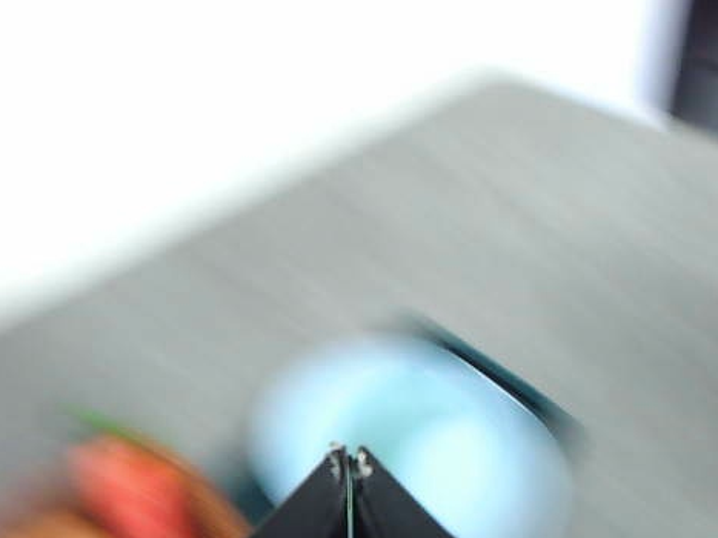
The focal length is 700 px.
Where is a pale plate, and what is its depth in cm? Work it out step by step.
Pixel: (462, 454)
Edges: (264, 395), (570, 487)
Size in the image = sqrt((570 - 264)^2 + (487 - 395)^2) = 320 px
Actual size ≈ 26.2 cm
Distance = focal length * actual size / size in the image = 700 * 26.2 / 320 = 57.3 cm
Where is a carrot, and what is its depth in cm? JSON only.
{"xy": [136, 497], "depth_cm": 45.4}
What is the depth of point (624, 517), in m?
0.51
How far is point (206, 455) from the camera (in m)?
0.56
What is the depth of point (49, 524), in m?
0.45
